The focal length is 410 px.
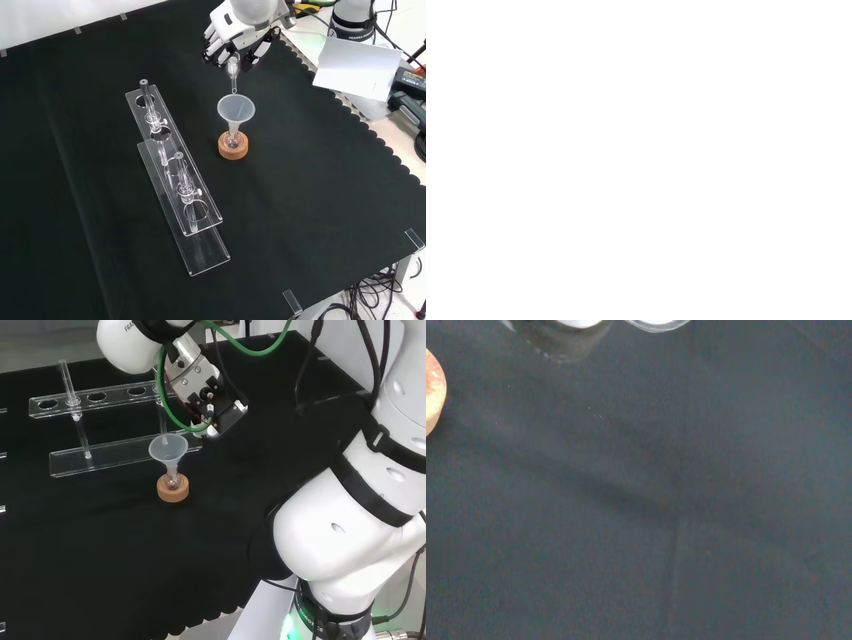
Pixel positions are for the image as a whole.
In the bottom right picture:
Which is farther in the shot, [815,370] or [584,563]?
[815,370]

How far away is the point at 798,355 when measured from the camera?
26.62 inches

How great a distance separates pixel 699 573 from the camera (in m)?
0.39

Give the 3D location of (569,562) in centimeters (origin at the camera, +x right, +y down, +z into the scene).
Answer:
(-5.6, 6.4, 32.0)

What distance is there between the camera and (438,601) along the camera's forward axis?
261 millimetres

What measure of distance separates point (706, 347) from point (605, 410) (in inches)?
8.35

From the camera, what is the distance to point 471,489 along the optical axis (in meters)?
0.30

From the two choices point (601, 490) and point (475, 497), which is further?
point (601, 490)

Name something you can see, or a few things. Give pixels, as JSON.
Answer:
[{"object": "cork ring", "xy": [432, 394]}]

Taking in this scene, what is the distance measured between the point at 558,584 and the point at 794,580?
285 millimetres

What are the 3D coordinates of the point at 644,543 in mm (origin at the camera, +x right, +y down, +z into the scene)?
(3, 56, 366)

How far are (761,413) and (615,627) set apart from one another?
359mm

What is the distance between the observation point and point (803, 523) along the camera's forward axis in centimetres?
51.4

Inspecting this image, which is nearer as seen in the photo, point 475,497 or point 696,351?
point 475,497

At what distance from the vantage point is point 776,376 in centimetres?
61.0

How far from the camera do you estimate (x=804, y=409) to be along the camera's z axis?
621mm

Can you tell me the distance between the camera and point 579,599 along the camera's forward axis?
31.4 cm

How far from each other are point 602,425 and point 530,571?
15.5cm
